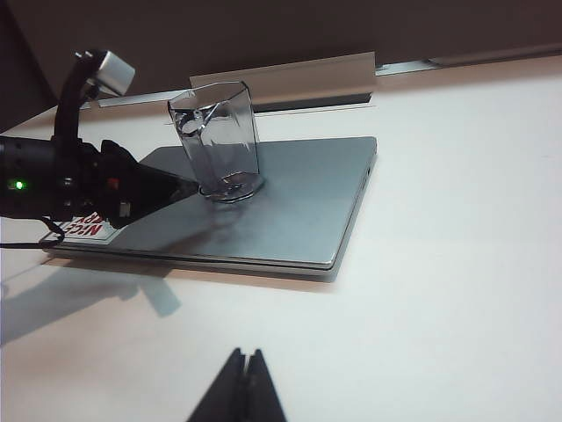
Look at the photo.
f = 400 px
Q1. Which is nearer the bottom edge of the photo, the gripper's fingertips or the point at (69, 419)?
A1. the point at (69, 419)

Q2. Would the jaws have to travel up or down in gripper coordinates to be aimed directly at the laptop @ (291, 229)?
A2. down

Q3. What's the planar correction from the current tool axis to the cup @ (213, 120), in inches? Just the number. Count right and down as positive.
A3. -2.4, 1.4

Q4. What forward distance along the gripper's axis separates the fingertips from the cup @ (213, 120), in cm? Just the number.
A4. 27.6

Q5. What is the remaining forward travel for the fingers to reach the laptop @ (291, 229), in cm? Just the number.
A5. 22.8

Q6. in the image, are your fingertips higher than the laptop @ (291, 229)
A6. no

